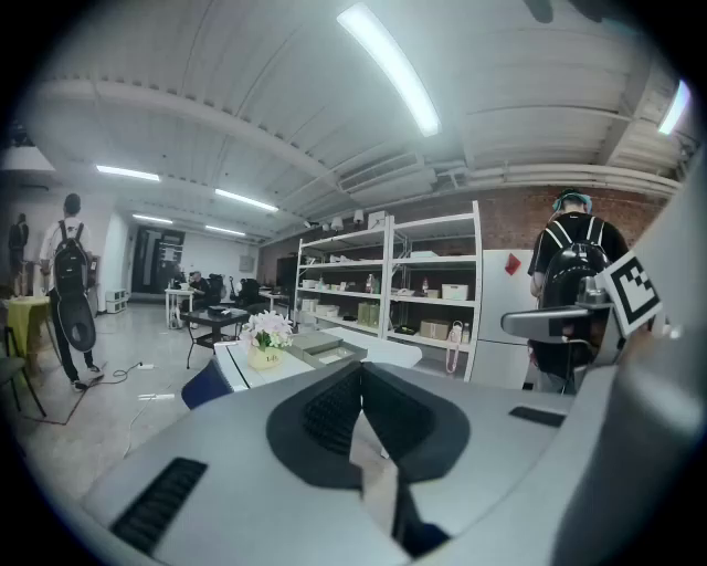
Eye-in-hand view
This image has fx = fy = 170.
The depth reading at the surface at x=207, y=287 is 305 centimetres.
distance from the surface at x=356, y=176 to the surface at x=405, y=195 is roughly 83 centimetres
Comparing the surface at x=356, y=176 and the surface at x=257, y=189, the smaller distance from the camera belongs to the surface at x=356, y=176.
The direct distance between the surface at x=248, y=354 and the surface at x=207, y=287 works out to 396 centimetres.
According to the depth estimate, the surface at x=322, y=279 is 284 centimetres from the camera.
